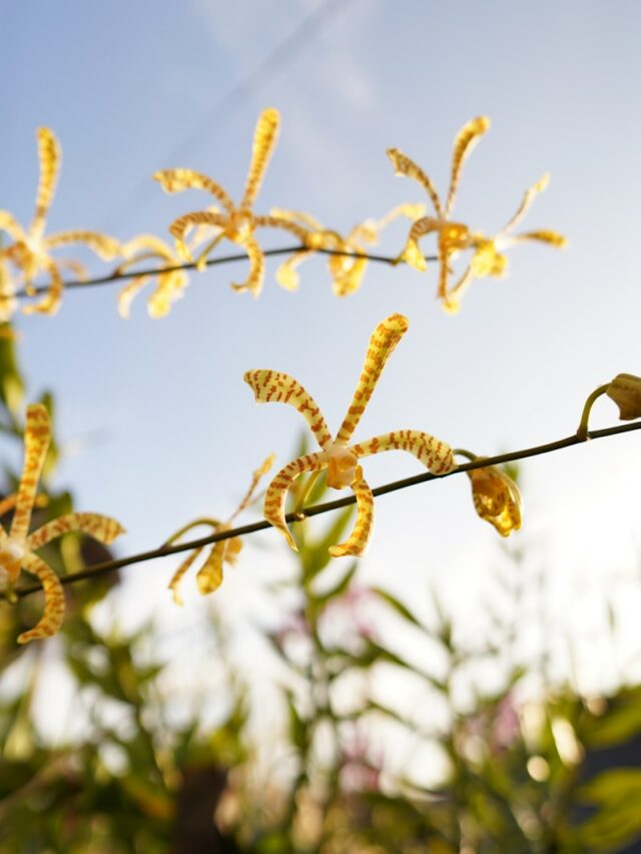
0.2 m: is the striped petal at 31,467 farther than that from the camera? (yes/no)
yes
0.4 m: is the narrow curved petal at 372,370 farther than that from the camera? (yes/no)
no
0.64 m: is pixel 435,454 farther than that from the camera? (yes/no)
no
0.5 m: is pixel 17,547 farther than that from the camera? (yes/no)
no
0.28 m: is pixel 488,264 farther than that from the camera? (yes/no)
yes
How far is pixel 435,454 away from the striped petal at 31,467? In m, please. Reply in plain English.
The real-world distance between pixel 435,454 and the striped petal at 31,467 is approximately 0.141 m.
